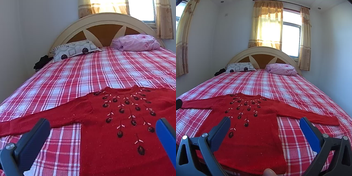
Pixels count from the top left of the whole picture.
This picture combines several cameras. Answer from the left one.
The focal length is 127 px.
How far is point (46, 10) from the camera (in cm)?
170.8
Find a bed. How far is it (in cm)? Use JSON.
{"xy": [126, 74], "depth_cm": 82.8}
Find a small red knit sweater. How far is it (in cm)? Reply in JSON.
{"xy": [122, 140], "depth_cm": 34.3}
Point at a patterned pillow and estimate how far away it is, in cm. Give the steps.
Pixel: (75, 49)
Endpoints: (53, 54), (94, 44)
Size in the image = √((94 − 53)² + (54 − 44)²) = 42 px
Real size ≈ 53.3 cm
Depth = focal length × real size / size in the image = 127 × 53.3 / 42 = 161.2 cm
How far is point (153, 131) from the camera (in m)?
0.352
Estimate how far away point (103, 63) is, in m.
1.104
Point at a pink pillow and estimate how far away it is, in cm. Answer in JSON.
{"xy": [136, 42], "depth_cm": 149.0}
